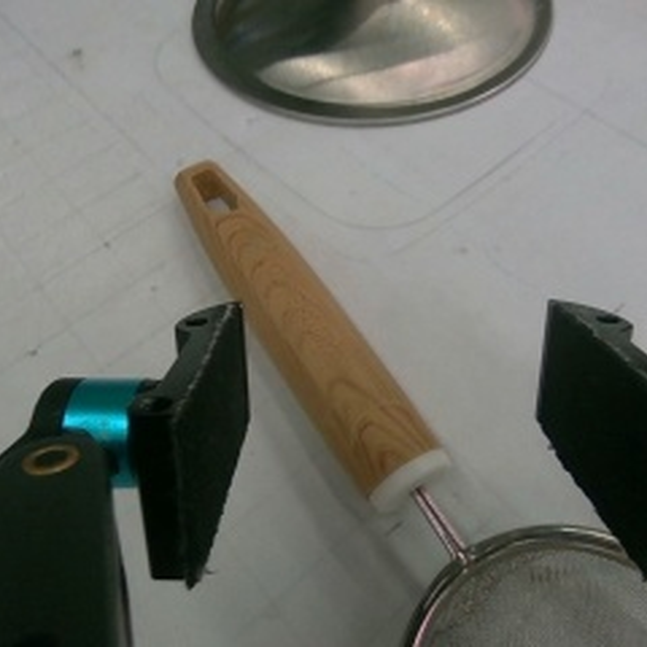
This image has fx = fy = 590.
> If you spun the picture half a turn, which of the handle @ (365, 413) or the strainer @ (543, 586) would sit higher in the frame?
The strainer
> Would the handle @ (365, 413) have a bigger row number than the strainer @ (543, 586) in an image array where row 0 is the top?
No
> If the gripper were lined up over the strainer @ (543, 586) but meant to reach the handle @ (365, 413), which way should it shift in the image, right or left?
Left
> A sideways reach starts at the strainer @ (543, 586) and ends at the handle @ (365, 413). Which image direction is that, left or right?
Left
